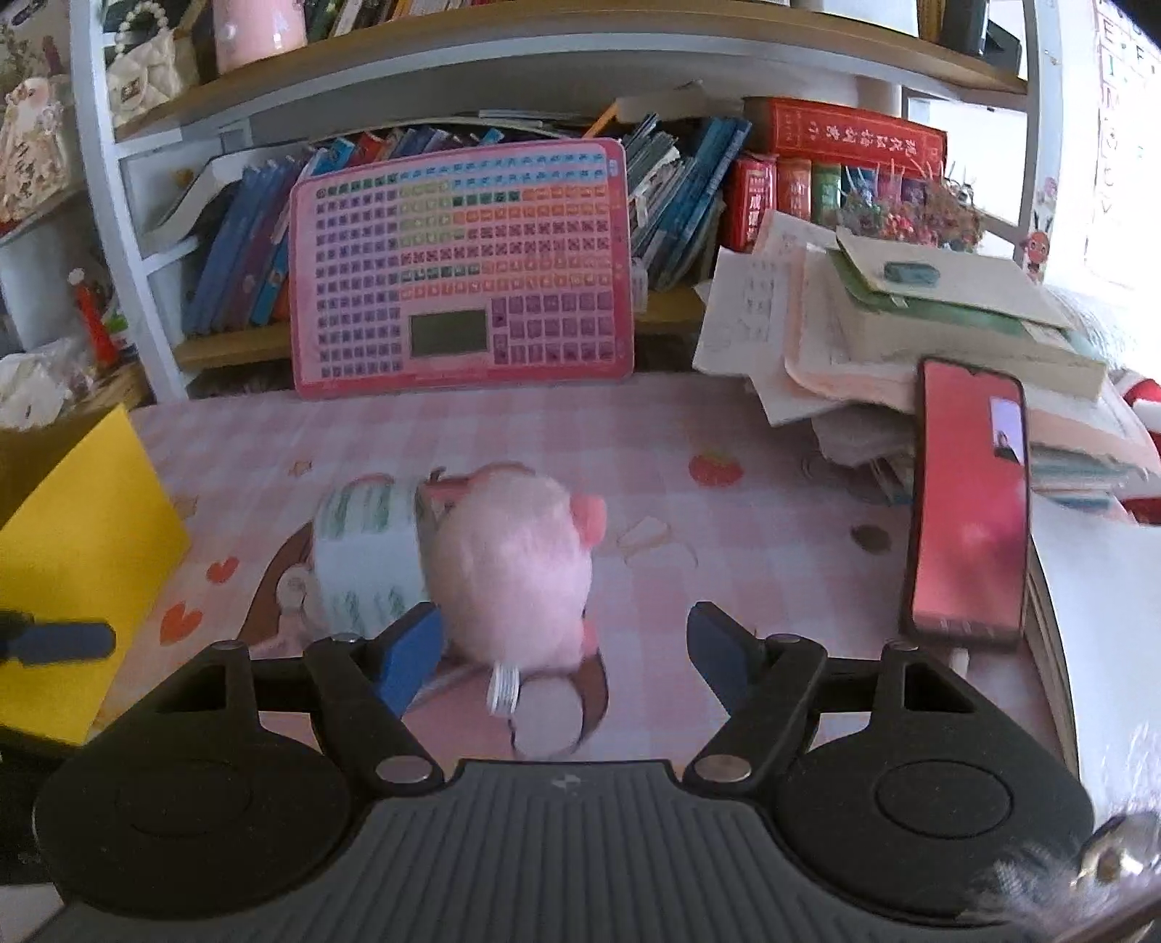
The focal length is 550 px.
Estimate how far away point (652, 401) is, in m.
0.422
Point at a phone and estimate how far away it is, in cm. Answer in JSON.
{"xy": [969, 519], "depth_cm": 22.2}
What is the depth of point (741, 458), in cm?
36.0
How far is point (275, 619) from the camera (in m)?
0.269
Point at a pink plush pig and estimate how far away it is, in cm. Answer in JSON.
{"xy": [509, 555], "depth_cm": 20.4}
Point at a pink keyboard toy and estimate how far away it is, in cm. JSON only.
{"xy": [481, 266], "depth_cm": 42.9}
